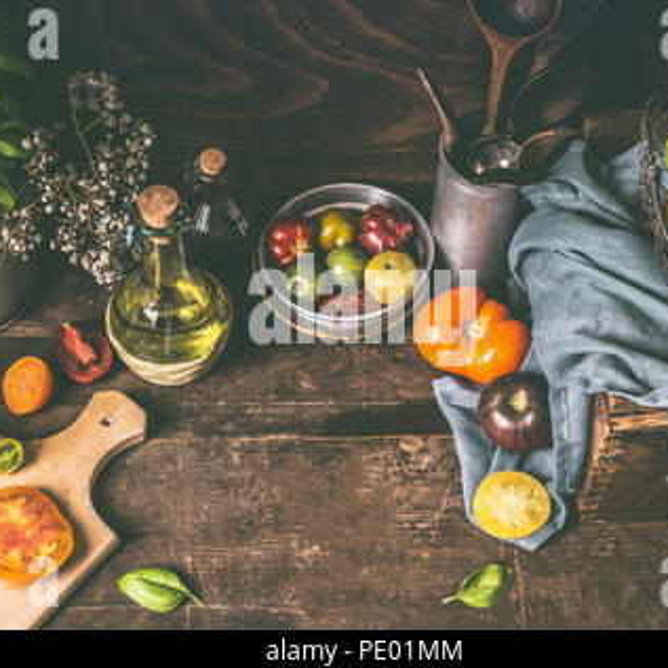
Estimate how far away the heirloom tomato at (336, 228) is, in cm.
94.9
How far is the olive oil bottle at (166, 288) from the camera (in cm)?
90.0
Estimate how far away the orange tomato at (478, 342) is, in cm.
91.3
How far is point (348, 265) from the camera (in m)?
0.93
